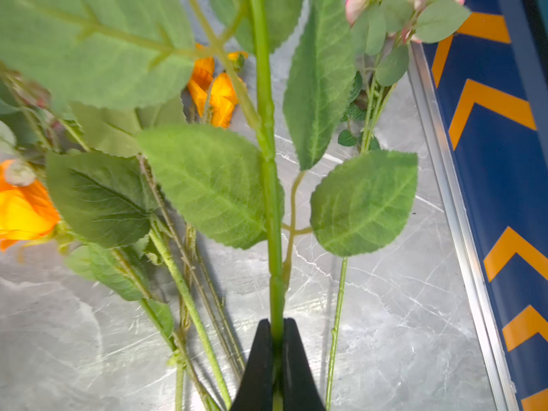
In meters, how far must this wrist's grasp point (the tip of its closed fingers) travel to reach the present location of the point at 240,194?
0.056

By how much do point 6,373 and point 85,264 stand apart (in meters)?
0.114

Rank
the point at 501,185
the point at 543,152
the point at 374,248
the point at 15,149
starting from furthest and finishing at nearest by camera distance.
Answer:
the point at 501,185 > the point at 543,152 > the point at 15,149 > the point at 374,248

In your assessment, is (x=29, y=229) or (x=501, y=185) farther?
(x=501, y=185)

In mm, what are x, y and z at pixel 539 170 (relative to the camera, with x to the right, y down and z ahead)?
(255, -31, 214)

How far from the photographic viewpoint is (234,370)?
0.748ft

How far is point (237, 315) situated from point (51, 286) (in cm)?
17.6

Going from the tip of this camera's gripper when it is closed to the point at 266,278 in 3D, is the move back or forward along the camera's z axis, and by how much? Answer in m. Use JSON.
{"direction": "forward", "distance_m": 0.139}

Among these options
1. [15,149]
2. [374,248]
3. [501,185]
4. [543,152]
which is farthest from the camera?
[501,185]

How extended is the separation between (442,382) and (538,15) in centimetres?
33.4

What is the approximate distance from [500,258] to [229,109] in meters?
0.348

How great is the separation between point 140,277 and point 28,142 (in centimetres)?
12.7

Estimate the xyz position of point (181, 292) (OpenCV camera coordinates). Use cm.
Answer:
(-7.9, 7.0, 20.2)

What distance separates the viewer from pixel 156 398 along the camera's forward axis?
0.737ft

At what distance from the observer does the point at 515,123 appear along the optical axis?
0.224 metres

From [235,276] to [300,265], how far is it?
66 millimetres

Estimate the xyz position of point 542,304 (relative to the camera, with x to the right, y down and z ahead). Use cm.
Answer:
(28.1, 9.7, 23.8)

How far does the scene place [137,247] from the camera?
0.671ft

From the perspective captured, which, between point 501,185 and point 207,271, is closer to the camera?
point 207,271

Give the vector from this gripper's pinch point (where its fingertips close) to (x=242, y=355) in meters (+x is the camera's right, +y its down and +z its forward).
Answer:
(-0.032, 0.088, 0.134)

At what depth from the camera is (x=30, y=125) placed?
0.584 feet

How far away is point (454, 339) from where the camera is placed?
24.2 centimetres

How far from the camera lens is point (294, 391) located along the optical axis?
0.202ft

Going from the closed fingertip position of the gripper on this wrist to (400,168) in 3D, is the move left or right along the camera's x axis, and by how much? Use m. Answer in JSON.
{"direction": "right", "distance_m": 0.040}

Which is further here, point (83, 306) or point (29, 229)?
point (83, 306)

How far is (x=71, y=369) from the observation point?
8.74 inches

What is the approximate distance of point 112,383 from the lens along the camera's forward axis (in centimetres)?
22.3
